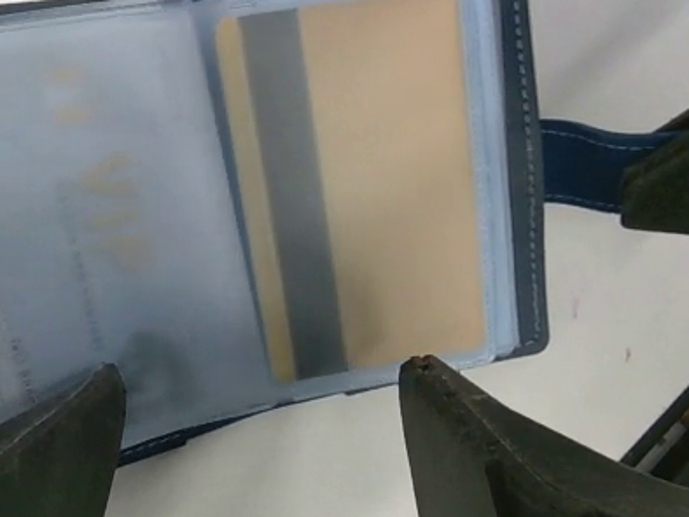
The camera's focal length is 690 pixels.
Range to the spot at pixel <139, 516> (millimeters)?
162 mm.
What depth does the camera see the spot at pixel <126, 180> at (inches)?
5.6 in.
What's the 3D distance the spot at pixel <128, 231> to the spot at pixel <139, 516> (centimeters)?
7.2 cm.
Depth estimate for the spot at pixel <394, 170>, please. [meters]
0.161 m.
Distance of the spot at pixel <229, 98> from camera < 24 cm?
Yes.
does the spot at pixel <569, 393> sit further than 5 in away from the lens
Yes.
